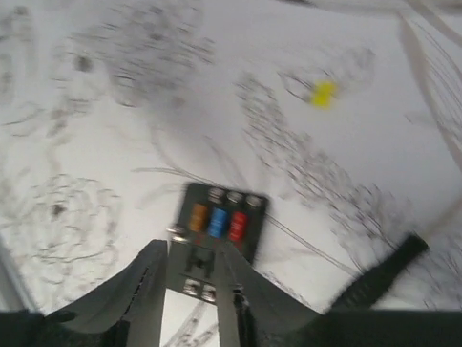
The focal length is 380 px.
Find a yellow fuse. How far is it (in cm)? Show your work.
Location: (198, 220)
Edges: (195, 231), (201, 203)
Size in pixels = √((201 − 195)² + (231 − 203)²) = 29 px
True size ≈ 2.0 cm
Distance from the camera = focal length × true size / size in pixels = 380 × 2.0 / 29 = 26.2 cm
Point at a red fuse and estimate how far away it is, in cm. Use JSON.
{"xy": [241, 220], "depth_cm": 25.4}
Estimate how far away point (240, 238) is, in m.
0.256
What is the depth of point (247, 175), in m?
0.288
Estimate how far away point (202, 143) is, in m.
0.310
